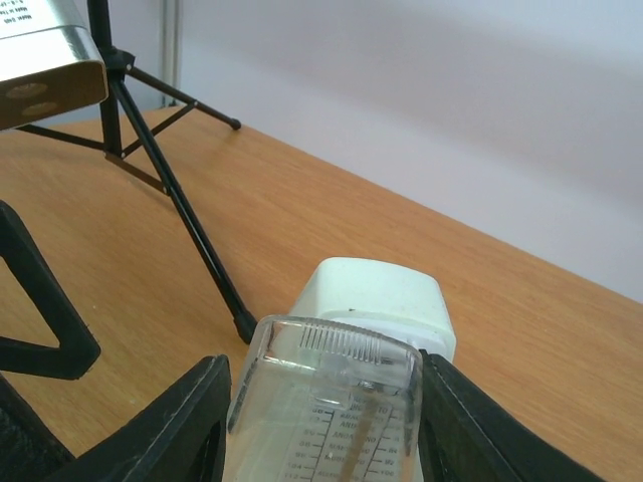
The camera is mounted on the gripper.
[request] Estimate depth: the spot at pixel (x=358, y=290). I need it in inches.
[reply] 4.2
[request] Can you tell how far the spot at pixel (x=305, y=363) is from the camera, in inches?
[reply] 3.7
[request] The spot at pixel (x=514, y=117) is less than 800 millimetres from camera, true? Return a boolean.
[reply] True
